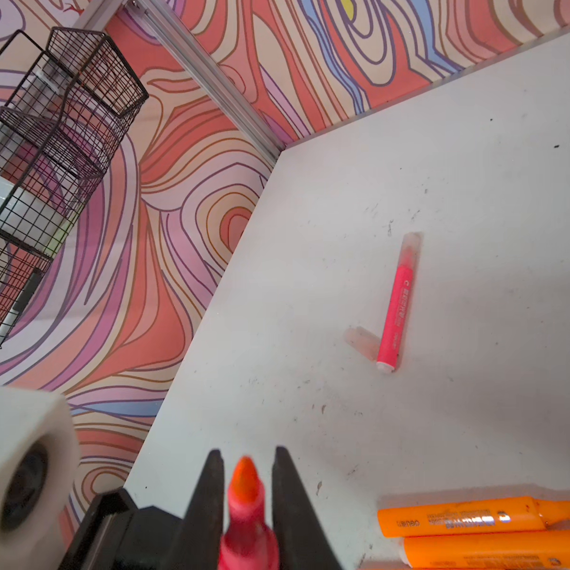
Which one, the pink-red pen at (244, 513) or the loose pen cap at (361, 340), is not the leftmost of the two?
the loose pen cap
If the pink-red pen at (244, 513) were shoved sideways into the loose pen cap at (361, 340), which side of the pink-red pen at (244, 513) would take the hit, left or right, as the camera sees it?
right
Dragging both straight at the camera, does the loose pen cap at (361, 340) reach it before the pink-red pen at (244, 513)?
no
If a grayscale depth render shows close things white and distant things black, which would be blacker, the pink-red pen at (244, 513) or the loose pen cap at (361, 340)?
the loose pen cap
